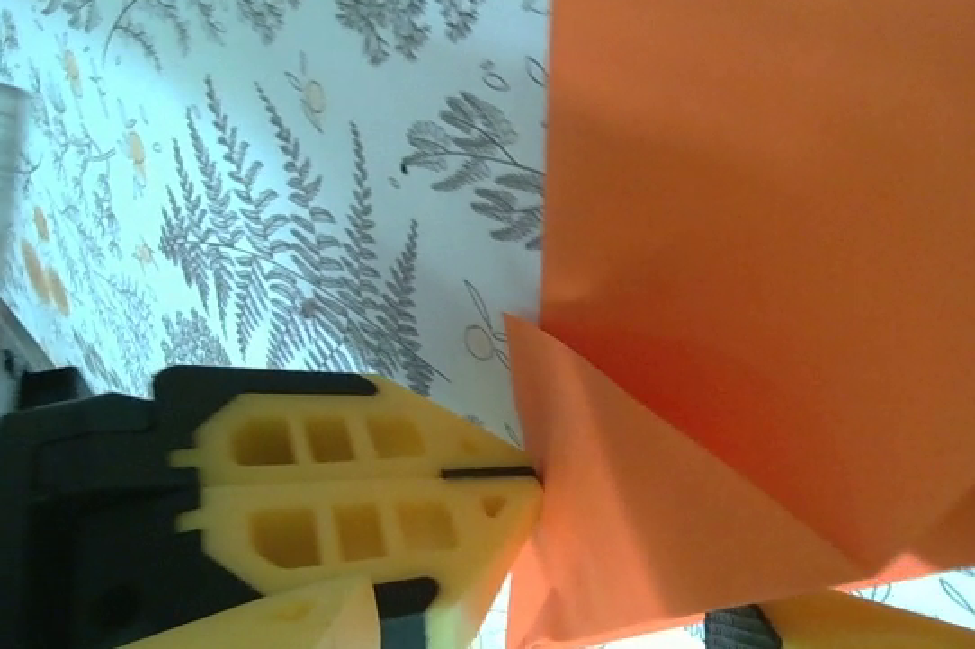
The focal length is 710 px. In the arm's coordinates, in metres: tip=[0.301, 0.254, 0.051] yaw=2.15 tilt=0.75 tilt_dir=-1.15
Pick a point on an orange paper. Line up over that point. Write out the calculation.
Orange paper: pixel (810, 367)
Spot straight below the gripper: (616, 549)
Gap right in the picture: about 0.017 m
Gap up in the picture: about 0.026 m
Picture right, in the arm's axes = (cos(yaw), sin(yaw)) = (cos(2.15), sin(2.15)) = (-0.547, 0.837)
Picture up, in the arm's axes = (-sin(yaw), cos(yaw)) = (-0.837, -0.547)
Move = gap right * picture right + gap up * picture up = 0.017 * (-0.547, 0.837) + 0.026 * (-0.837, -0.547) = (-0.031, 0.000) m
Goal = tip + move = (0.301, 0.254) + (-0.031, 0.000) = (0.270, 0.254) m
Distance to move = sqrt((-0.031)^2 + 0.000^2) = 0.031 m
Lined up already (within 0.02 m)? 0.031 >= 0.02, so no
